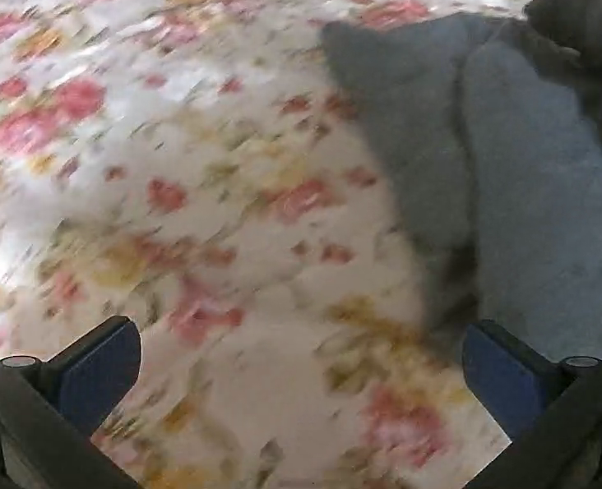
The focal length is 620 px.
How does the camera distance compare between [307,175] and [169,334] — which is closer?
[169,334]

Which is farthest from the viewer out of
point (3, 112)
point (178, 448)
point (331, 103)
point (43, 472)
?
point (331, 103)

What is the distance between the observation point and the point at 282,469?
5.96 inches

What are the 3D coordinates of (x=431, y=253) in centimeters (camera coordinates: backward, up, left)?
(-21.0, -0.3, -4.5)

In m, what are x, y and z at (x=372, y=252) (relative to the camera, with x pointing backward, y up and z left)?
(-0.208, -0.003, -0.024)

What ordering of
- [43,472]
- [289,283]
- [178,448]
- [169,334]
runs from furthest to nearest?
[289,283] → [169,334] → [178,448] → [43,472]

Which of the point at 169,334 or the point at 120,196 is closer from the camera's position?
the point at 169,334

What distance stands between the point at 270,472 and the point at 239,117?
146mm

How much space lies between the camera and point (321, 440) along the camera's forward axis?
0.158 meters

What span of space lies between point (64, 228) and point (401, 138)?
0.135 metres

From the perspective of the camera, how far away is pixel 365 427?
0.530 ft

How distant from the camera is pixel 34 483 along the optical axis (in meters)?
0.070

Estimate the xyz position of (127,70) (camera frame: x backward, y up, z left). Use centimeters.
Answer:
(-25.3, 7.5, 7.6)

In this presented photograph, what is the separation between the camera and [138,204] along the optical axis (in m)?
0.206

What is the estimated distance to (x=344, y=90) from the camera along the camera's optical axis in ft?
0.870

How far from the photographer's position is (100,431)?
6.04 inches

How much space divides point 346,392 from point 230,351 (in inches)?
1.36

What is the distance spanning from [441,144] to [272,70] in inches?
3.37

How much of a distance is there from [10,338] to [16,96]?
0.114 metres

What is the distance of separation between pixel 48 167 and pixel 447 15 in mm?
254

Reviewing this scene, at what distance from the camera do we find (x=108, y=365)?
0.121 metres

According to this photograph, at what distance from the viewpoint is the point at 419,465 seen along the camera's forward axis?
15.6cm

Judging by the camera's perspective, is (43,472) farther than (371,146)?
No
